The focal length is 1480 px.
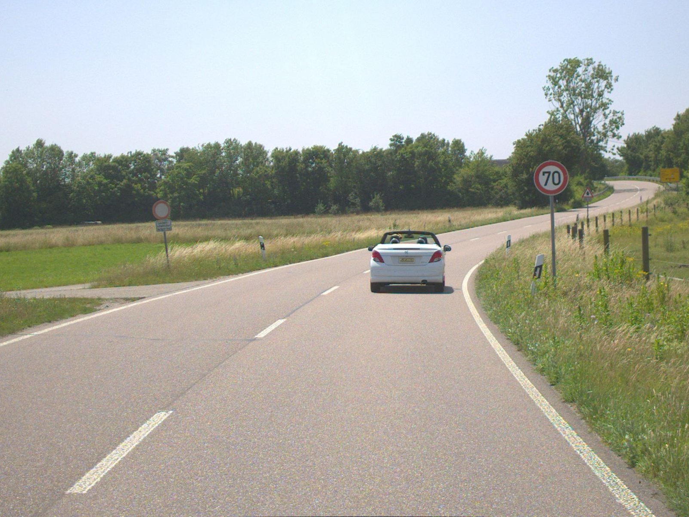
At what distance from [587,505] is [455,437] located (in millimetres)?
2617

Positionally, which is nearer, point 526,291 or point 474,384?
point 474,384

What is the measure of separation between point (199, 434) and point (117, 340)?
899cm

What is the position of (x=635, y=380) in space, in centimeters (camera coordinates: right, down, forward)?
(262, 109, 1324)

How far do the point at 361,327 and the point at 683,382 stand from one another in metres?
11.2

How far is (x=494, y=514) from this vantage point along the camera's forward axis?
27.0 feet

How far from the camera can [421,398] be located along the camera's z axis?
13.5 metres

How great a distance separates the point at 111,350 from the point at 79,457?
28.0ft

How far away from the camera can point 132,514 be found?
8.05 metres

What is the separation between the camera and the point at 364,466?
9597 mm

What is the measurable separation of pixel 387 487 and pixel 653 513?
1627 millimetres

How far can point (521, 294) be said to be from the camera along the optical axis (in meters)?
26.6

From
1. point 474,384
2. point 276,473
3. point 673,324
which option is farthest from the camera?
point 673,324

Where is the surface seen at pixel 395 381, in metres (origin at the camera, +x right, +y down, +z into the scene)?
(0.51, 1.23, 14.75)

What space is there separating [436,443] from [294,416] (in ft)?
6.27

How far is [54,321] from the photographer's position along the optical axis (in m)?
23.0

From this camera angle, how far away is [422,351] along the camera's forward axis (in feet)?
60.1

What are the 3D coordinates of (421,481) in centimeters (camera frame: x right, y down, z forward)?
(48, 137, 911)

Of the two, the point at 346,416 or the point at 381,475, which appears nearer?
the point at 381,475

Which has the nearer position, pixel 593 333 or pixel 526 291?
pixel 593 333

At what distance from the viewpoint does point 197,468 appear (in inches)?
375

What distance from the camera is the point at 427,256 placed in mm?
32265

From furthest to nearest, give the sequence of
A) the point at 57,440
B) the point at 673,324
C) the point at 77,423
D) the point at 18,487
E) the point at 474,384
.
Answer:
the point at 673,324 → the point at 474,384 → the point at 77,423 → the point at 57,440 → the point at 18,487
